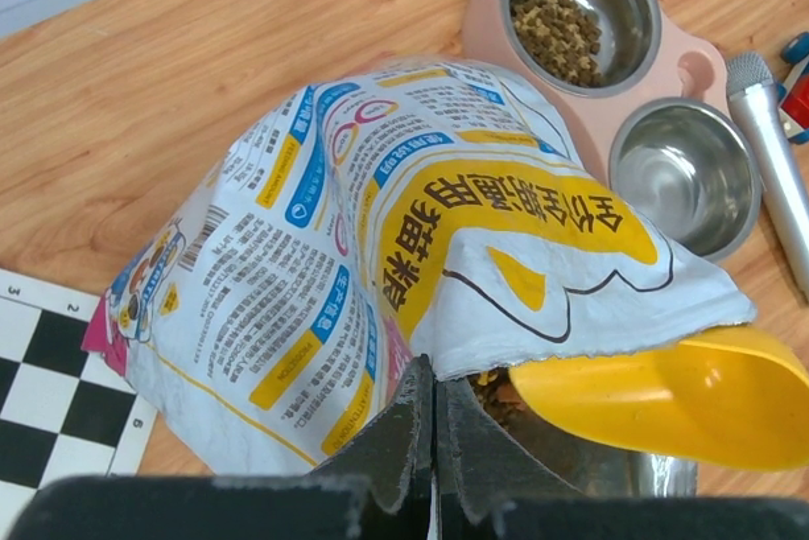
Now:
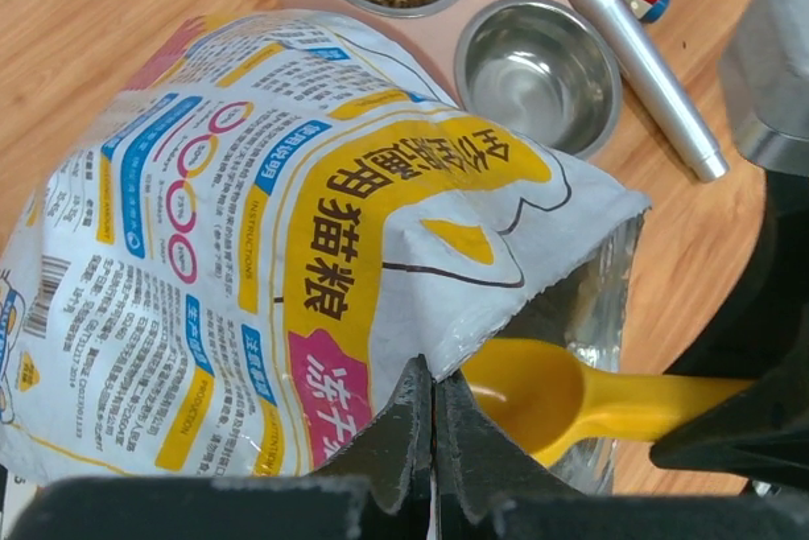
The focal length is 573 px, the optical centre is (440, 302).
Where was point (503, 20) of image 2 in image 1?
[666, 116]
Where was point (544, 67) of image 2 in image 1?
[689, 168]
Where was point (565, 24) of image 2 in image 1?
[722, 134]
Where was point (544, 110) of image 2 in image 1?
[677, 206]
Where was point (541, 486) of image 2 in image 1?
on the gripper
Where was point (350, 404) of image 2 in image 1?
hidden
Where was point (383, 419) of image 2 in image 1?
on the gripper
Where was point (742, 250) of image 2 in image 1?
out of view
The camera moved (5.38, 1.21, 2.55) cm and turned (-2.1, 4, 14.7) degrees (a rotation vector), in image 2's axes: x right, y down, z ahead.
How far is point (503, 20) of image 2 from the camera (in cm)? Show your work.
Match in image 1: (666, 116)
Lens distortion: small
Without the rotation = (666, 116) rotated by (2.1, -4, -14.7) degrees = (568, 51)
Disparity in x = 568 − 503 = 65 px
Pixels from centre = 568 − 440 = 128 px
Depth = (focal length × move right − pixels from centre × move ahead) / disparity = (573 × 5.38 − 128 × 2.55) / 65 = (3082.74 − 326.4) / 65 = 2756.34 / 65 = 42.4 cm
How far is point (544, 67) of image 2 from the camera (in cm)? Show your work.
Match in image 1: (689, 168)
Lens distortion: small
Without the rotation = (689, 168) rotated by (2.1, -4, -14.7) degrees = (602, 96)
Disparity in x = 602 − 544 = 58 px
Pixels from centre = 602 − 440 = 162 px
Depth = (focal length × move right − pixels from centre × move ahead) / disparity = (573 × 5.38 − 162 × 2.55) / 58 = (3082.74 − 413.1) / 58 = 2669.64 / 58 = 46.0 cm
